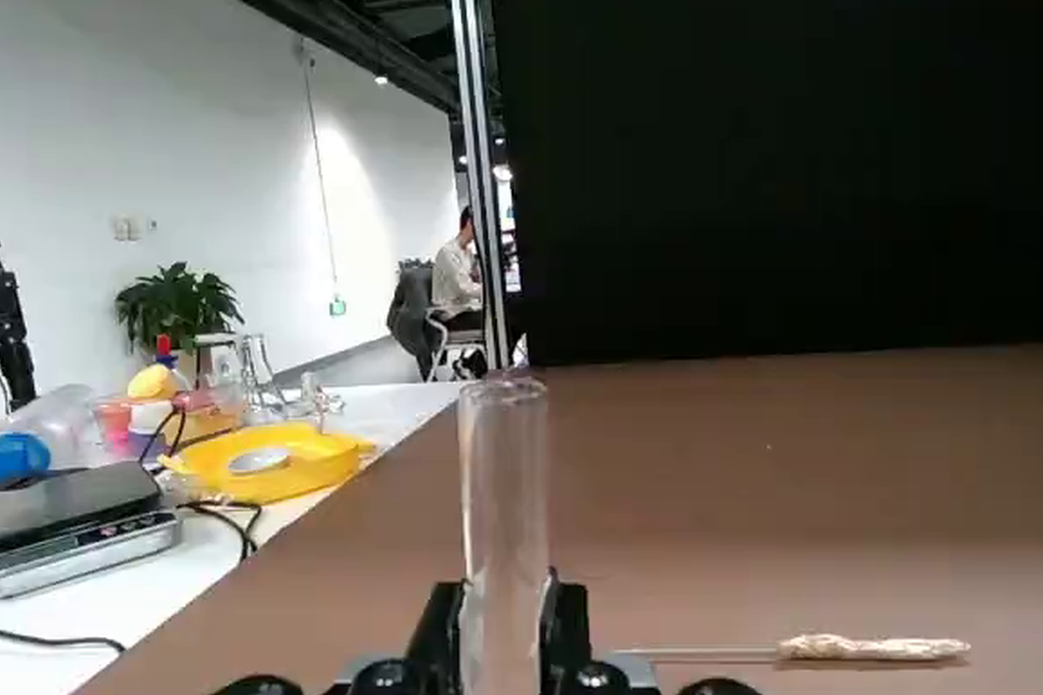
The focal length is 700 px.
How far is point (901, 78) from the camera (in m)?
1.094
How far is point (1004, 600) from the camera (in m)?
0.388
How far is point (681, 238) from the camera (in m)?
1.208
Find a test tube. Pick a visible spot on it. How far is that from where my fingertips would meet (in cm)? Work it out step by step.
Where the fingertips would meet: at (512, 620), depth ≈ 15.6 cm
Test tube: at (503, 445), depth ≈ 13.6 cm
Forward = object depth - fingertip depth = 13.6 - 15.6 = -2.0 cm
Right of the fingertips ≈ -0.1 cm
Down from the fingertips ≈ -4.0 cm
Total distance = sqrt(forward^2 + right^2 + down^2) = sqrt((-2.0)^2 + (-0.1)^2 + (-4.0)^2) = 4.5 cm
